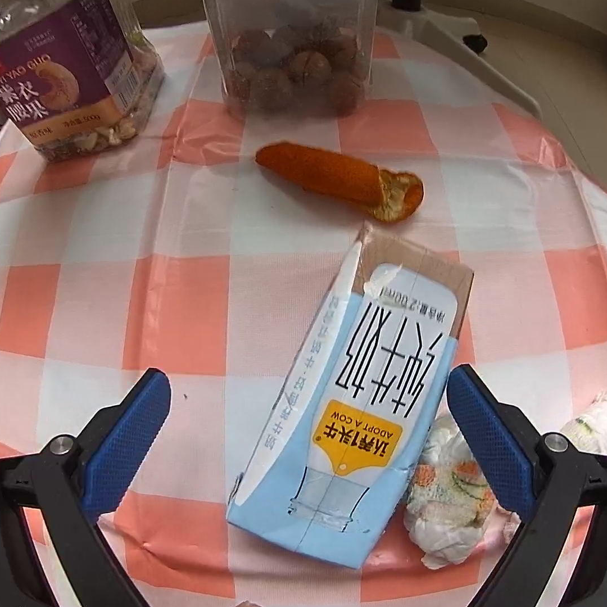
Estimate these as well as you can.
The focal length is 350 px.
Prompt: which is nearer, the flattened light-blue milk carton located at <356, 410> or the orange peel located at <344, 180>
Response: The flattened light-blue milk carton.

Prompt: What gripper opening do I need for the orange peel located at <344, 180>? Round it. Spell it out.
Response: One inch.

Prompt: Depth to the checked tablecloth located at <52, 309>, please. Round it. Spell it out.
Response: Six inches.

